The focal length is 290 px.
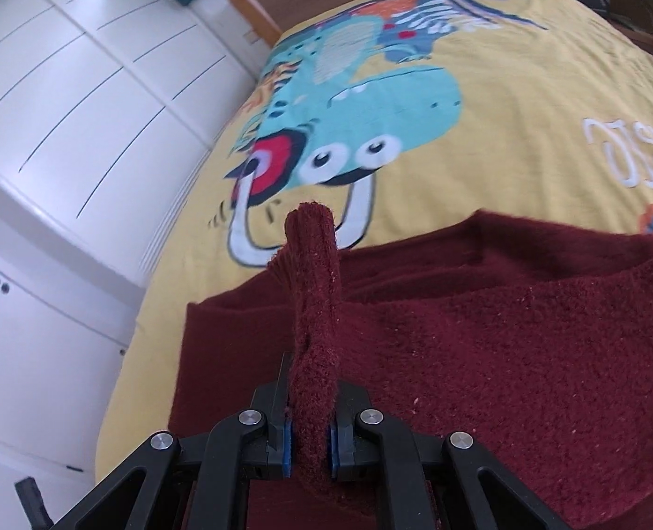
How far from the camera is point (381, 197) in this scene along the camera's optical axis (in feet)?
1.028

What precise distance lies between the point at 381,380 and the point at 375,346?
1.9 centimetres

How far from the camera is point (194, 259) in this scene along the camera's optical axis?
49.1cm

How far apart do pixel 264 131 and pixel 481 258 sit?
0.543 meters

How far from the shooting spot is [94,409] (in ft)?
3.215

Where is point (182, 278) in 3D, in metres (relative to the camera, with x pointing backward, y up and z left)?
(-0.478, -0.021, 0.260)

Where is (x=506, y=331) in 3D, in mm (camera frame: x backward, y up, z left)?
(-121, -31, -90)

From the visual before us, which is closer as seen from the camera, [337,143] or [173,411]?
[173,411]

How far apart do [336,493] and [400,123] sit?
1.393 ft

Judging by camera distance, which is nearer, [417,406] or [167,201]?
[417,406]

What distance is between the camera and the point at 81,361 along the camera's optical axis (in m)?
0.989

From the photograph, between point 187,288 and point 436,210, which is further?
point 187,288

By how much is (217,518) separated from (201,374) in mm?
277

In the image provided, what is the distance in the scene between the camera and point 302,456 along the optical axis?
67 millimetres

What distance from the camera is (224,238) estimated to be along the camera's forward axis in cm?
45.6

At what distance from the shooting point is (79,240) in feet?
2.270

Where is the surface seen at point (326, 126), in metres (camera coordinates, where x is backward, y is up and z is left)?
(-0.478, 0.250, -0.003)

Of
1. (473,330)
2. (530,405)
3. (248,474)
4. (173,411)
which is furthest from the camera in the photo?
(173,411)

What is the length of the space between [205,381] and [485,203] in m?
0.335

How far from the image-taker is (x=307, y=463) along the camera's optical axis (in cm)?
6.6

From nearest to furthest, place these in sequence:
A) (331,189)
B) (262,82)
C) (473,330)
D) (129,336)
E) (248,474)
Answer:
1. (248,474)
2. (473,330)
3. (331,189)
4. (262,82)
5. (129,336)

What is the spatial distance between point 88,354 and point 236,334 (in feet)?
4.519

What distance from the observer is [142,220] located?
0.919 metres
